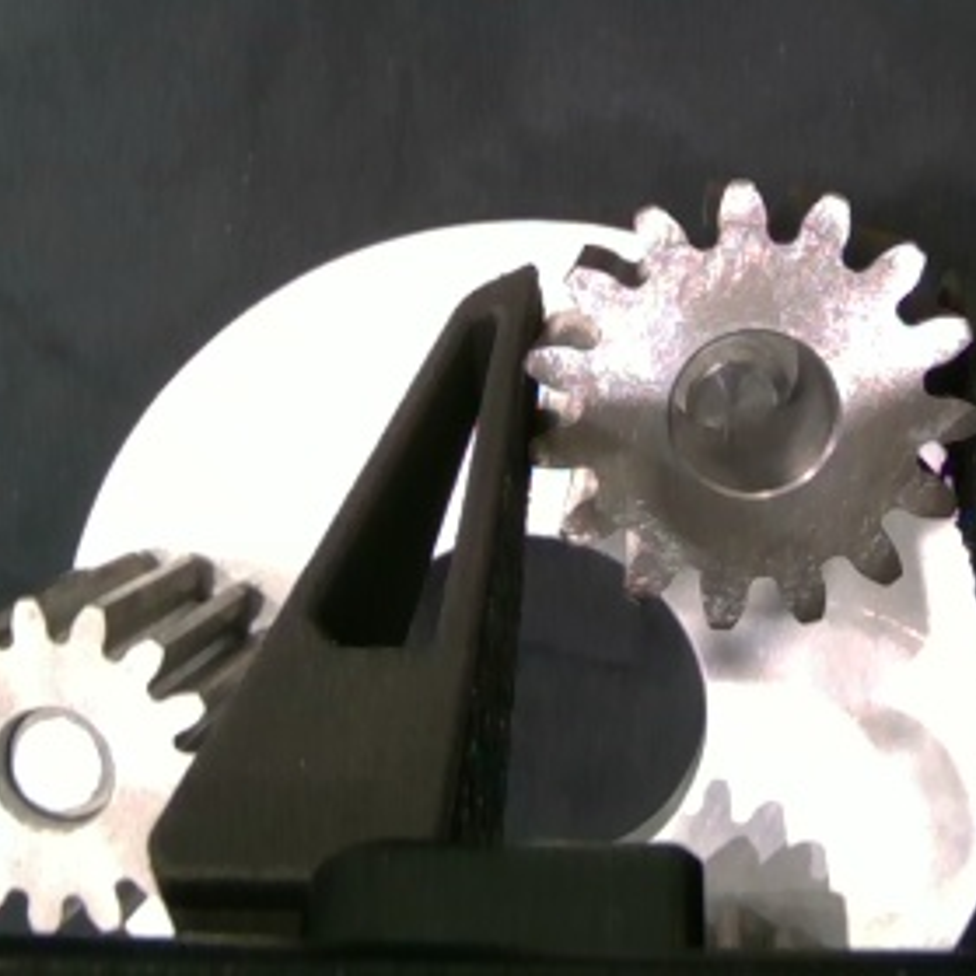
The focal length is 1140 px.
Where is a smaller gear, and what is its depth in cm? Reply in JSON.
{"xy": [75, 690], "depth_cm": 13.0}
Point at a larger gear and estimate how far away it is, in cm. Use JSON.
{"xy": [746, 411], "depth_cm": 11.0}
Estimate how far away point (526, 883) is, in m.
0.062
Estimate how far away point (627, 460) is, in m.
0.106
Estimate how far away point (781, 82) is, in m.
0.160
